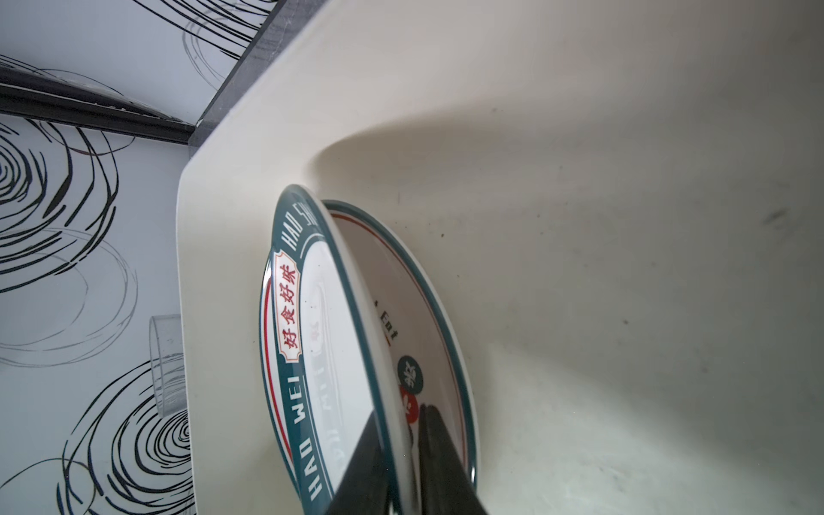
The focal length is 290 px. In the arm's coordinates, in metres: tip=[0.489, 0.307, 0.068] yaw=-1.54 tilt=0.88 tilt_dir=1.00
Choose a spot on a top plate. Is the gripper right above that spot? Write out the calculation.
Top plate: pixel (330, 380)
Where the gripper would land: (446, 392)
Gap right in the image: about -0.094 m
Gap up in the image: about -0.025 m, after correcting for the viewing angle (in raw pixels, the point is above the landing spot)
Image right, in the arm's axes = (cos(yaw), sin(yaw)) = (cos(-1.54), sin(-1.54)) = (0.031, -1.000)
Image up, in the arm's axes = (-sin(yaw), cos(yaw)) = (1.000, 0.031)
Move = gap right * image right + gap up * image up = -0.094 * (0.031, -1.000) + (-0.025) * (1.000, 0.031) = (-0.028, 0.093) m
Goal = tip + move = (0.489, 0.307) + (-0.028, 0.093) = (0.461, 0.400) m
Distance to move = sqrt((-0.028)^2 + 0.093^2) = 0.097 m
Lined up (within 0.02 m)? 0.097 >= 0.02, so no
